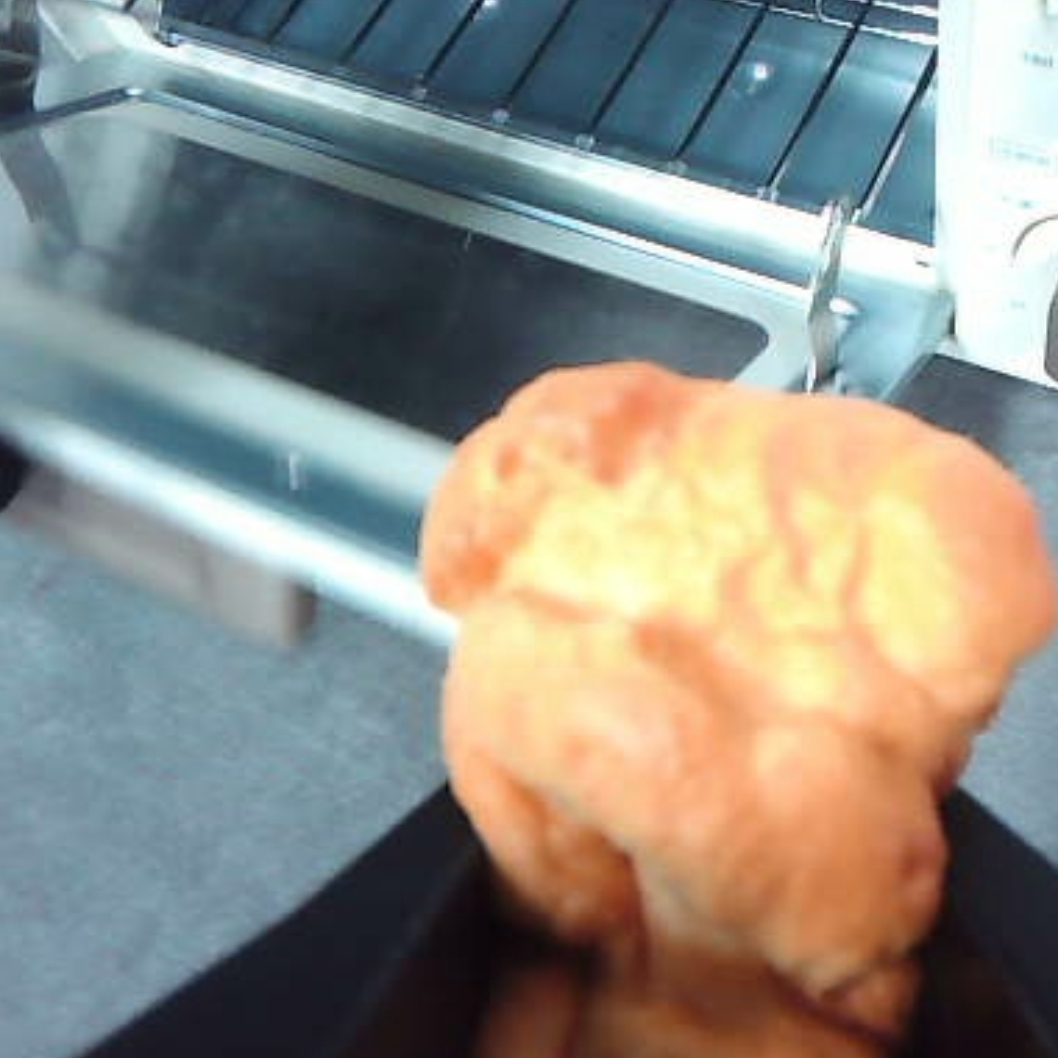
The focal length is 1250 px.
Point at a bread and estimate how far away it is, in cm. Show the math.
Pixel: (736, 636)
Endpoints: (444, 748), (970, 748)
Size in pixels = 970 - 444 = 526 px
Real size ~ 3.9 cm
Distance from the camera = focal length * real size / size in pixels = 1250 * 3.9 / 526 = 9.3 cm
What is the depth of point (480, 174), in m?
0.36
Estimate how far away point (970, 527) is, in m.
0.09
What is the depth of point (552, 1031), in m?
0.09
